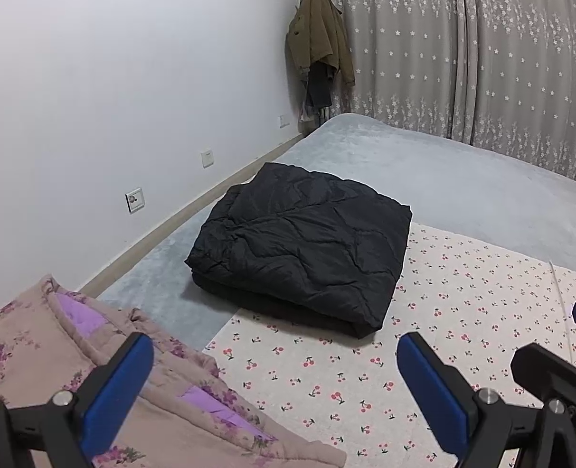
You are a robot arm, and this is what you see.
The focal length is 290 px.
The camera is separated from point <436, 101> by 177 centimetres.
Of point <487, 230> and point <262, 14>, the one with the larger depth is point <262, 14>.
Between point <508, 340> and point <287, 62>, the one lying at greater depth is point <287, 62>.
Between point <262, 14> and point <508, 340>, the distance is 172 centimetres.
